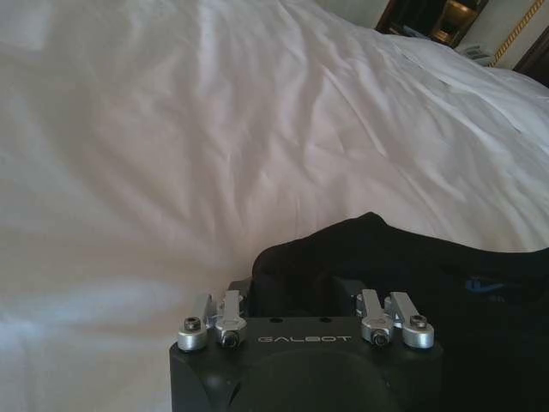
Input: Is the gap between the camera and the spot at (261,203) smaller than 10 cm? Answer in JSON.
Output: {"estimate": false}
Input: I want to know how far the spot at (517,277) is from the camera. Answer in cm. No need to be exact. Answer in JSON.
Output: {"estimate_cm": 29}
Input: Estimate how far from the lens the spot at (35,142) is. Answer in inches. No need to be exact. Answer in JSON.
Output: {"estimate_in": 8}
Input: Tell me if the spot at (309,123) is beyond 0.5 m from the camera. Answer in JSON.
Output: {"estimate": false}
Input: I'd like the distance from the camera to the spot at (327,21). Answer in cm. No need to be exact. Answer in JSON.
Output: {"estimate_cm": 105}
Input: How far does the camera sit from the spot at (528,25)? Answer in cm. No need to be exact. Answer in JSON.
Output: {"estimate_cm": 187}
